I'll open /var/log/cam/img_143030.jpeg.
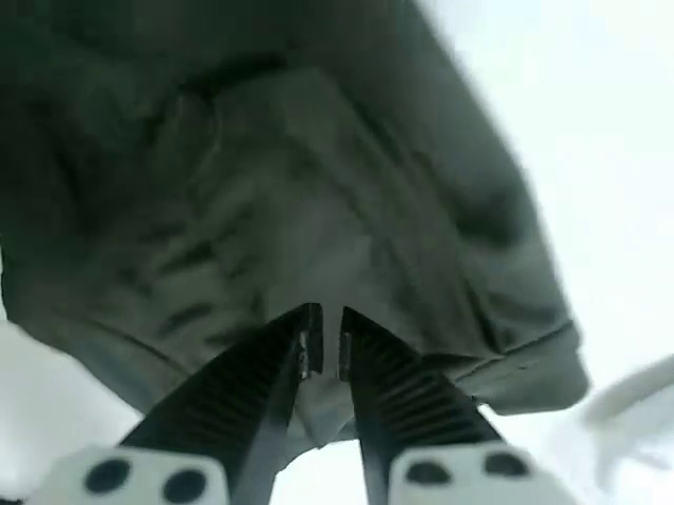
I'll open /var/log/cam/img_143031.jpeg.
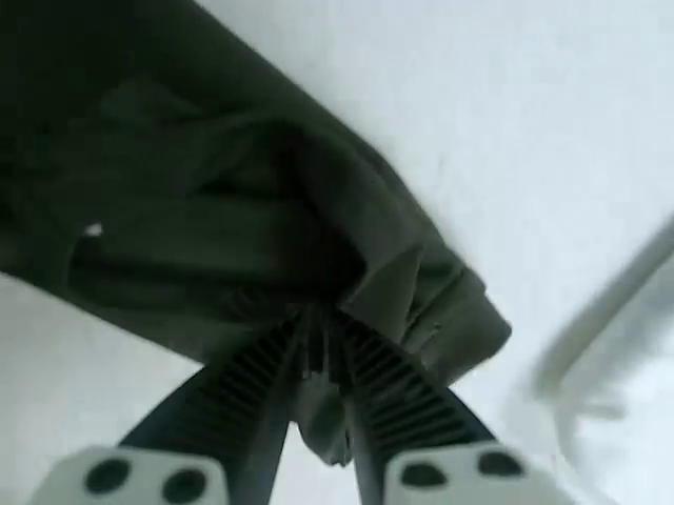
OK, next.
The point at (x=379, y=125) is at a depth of 16 cm.
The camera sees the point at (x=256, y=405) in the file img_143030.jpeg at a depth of 9 cm.
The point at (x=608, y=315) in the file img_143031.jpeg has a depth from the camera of 18 cm.
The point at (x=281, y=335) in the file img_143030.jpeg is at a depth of 12 cm.
